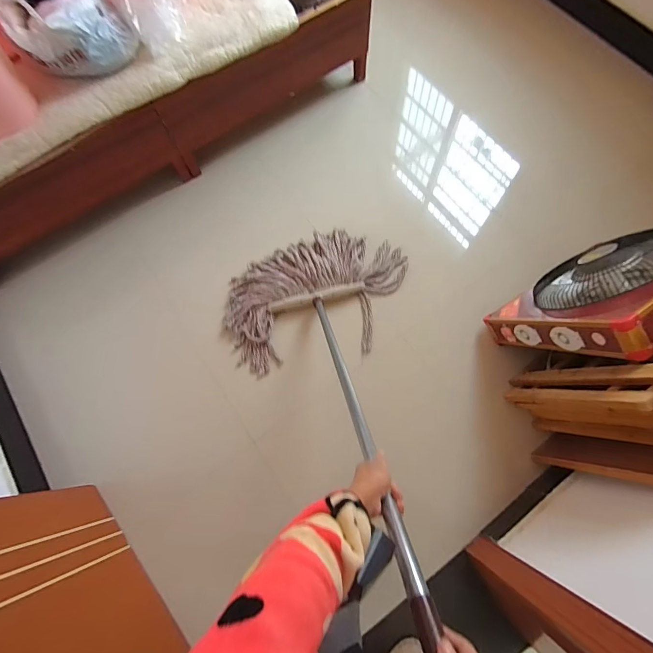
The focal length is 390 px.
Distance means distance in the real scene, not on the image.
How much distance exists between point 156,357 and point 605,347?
143.7cm

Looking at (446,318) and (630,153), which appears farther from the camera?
(630,153)

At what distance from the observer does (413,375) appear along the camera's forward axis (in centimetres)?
141.3

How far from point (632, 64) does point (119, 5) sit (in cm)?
231.1

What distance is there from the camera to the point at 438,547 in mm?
1272

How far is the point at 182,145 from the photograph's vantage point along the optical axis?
59.12 inches

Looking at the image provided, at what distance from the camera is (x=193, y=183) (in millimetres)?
1635

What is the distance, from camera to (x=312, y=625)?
1.090ft

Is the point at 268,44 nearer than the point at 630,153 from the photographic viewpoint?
Yes

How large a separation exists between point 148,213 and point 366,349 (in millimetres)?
1034

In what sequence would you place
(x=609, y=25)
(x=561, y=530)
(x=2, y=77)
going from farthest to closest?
(x=609, y=25) > (x=2, y=77) > (x=561, y=530)

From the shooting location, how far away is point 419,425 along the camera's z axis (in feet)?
4.560

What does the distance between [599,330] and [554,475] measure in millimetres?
504

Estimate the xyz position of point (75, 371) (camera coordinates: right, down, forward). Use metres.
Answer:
(-0.956, 0.169, 1.496)

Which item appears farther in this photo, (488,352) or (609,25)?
(609,25)

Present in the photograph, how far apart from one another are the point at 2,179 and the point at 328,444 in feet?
4.267

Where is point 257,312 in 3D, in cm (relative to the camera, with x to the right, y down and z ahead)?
(-24.4, -5.2, 138.8)

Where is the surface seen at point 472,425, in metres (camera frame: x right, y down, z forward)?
(0.512, 0.344, 1.368)

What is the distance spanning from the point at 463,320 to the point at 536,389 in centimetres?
35.0

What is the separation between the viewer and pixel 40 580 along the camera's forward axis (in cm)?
89.9

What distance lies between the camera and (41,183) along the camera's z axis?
1263 mm

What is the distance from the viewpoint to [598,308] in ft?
3.351

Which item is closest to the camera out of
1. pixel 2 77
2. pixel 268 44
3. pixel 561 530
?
pixel 561 530
